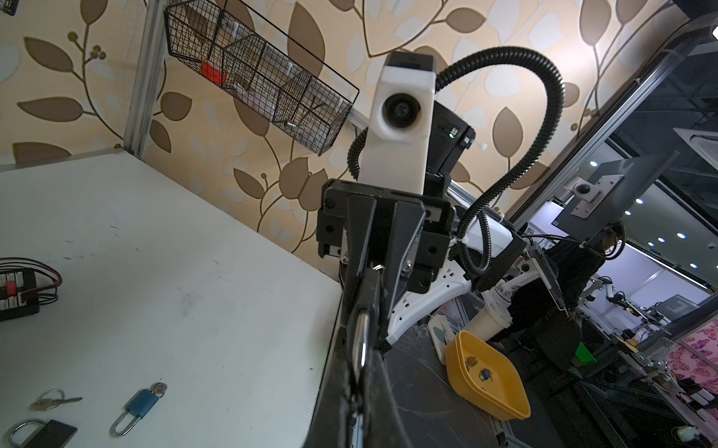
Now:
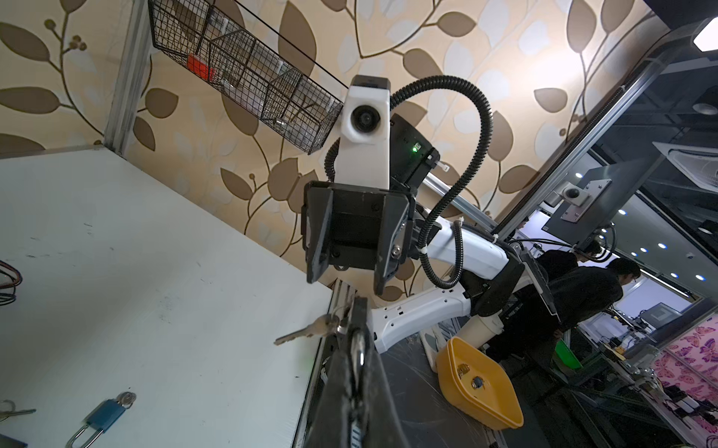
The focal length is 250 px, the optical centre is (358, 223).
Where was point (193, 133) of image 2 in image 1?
[206, 135]
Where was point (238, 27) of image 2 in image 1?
[248, 30]
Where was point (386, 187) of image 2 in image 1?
moved
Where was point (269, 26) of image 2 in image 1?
[279, 28]
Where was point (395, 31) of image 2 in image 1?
[403, 29]
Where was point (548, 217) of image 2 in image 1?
[559, 210]
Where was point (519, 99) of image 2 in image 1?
[528, 96]
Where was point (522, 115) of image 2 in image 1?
[531, 112]
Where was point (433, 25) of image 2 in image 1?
[442, 21]
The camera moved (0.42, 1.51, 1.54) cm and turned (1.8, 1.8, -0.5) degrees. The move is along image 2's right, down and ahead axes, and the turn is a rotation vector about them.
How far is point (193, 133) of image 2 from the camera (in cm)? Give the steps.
Match in image 1: (206, 135)
Lens distortion: small
Without the rotation = (206, 135) rotated by (-1.8, -1.8, 0.5) degrees = (197, 141)
Disparity in y = 141 − 133 = 8 px, too small to triangulate
Depth ≈ 70.1 cm
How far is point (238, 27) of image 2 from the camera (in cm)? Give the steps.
Match in image 1: (248, 30)
Lens distortion: small, but non-square pixels can throw off triangulation
Depth ≈ 58.4 cm
